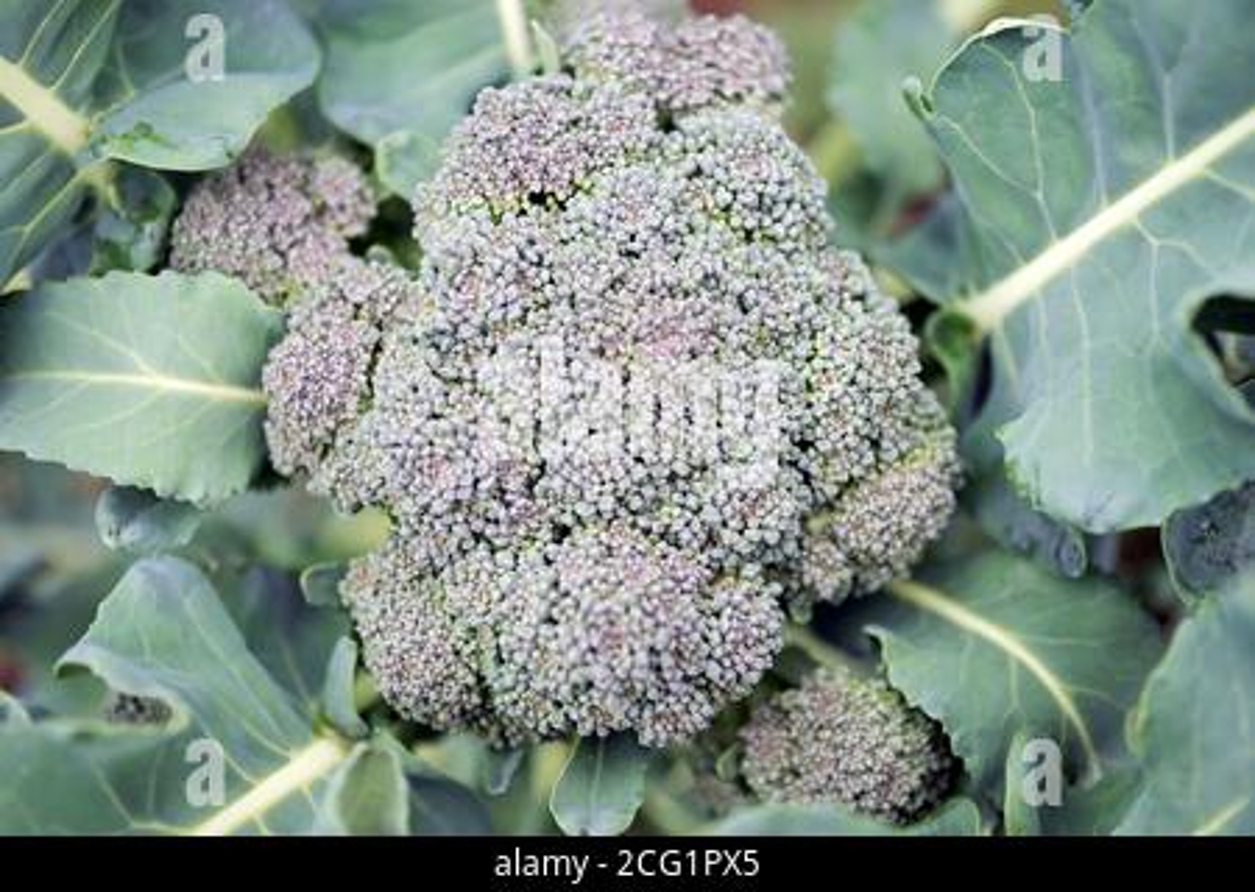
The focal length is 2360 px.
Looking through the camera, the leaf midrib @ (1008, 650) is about 0.587 meters away.
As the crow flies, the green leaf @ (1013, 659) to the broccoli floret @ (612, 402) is 0.124 meters.
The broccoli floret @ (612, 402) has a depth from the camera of 0.547 meters.
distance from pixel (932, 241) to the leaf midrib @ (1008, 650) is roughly 0.124 meters
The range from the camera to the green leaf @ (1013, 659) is 0.585 meters.
